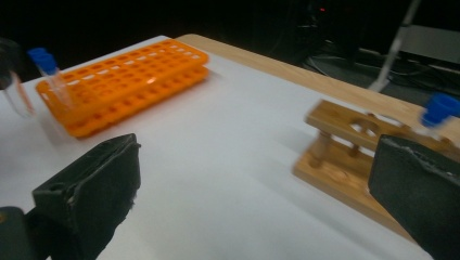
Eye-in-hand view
> What would a ruler say the orange rack at (115,87) is, lengthwise (m)? Reply in plain English.
close to 0.235m
> Figure out whether the blue cap at (443,106) or the orange rack at (115,87) is nearer the camera. Reply in plain English.
The blue cap sits closer.
